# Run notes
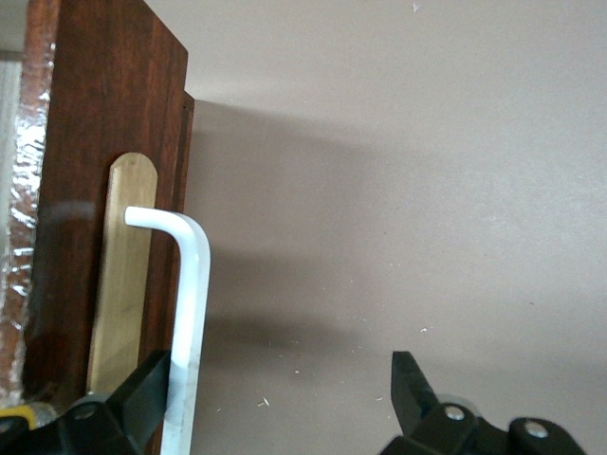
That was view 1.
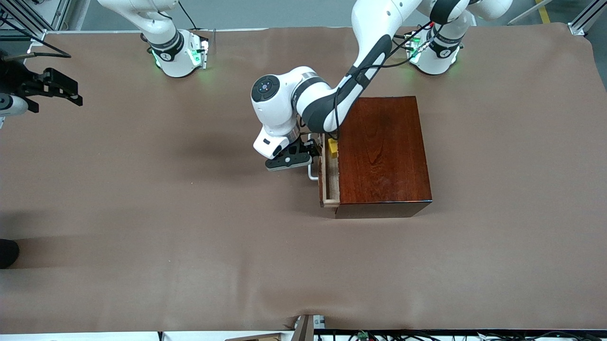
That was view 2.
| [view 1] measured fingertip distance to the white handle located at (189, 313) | 5.3 cm |
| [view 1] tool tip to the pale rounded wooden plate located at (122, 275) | 8.0 cm |
